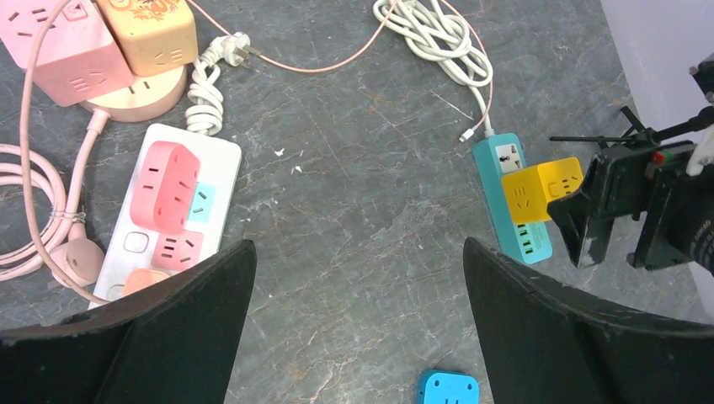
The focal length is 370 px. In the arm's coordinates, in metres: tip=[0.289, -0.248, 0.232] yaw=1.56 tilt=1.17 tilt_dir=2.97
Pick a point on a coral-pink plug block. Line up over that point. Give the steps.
Coral-pink plug block: at (82, 71)
Spot straight below the gripper: (279, 277)
Gap right in the image ≈ -0.160 m
Gap up in the image ≈ 0.141 m
Image right, in the arm's axes = (cos(yaw), sin(yaw)) = (cos(1.56), sin(1.56)) = (0.011, 1.000)
Image up, in the arm's axes = (-sin(yaw), cos(yaw)) = (-1.000, 0.011)
Move = gap right · image right + gap up · image up = -0.160 · (0.011, 1.000) + 0.141 · (-1.000, 0.011) = (-0.143, -0.158) m
Goal = tip + move = (0.289, -0.248) + (-0.143, -0.158) = (0.146, -0.406) m
Distance to move = √((-0.143)² + (-0.158)²) = 0.213 m
Lined up before the move (within 0.02 m)? 0.213 ≥ 0.02, so no
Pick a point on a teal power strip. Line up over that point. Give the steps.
Teal power strip: at (524, 240)
Spot straight below the gripper: (279, 277)
Gap right in the image ≈ 0.274 m
Gap up in the image ≈ 0.045 m
Image right, in the arm's axes = (cos(yaw), sin(yaw)) = (cos(1.56), sin(1.56)) = (0.011, 1.000)
Image up, in the arm's axes = (-sin(yaw), cos(yaw)) = (-1.000, 0.011)
Move = gap right · image right + gap up · image up = 0.274 · (0.011, 1.000) + 0.045 · (-1.000, 0.011) = (-0.042, 0.274) m
Goal = tip + move = (0.289, -0.248) + (-0.042, 0.274) = (0.247, 0.026) m
Distance to move = √((-0.042)² + 0.274²) = 0.277 m
Lined up before the move (within 0.02 m)? 0.277 ≥ 0.02, so no
